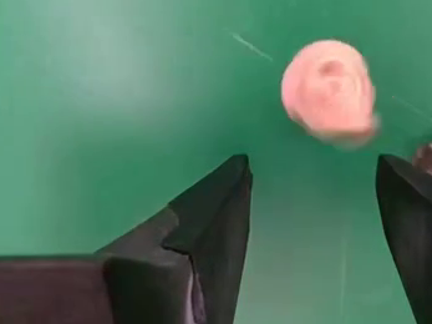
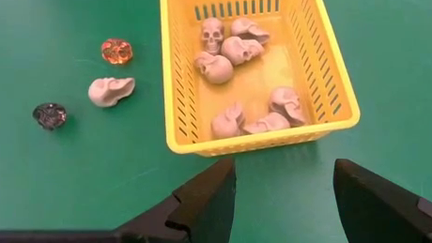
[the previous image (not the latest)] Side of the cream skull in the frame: right.
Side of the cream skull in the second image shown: left.
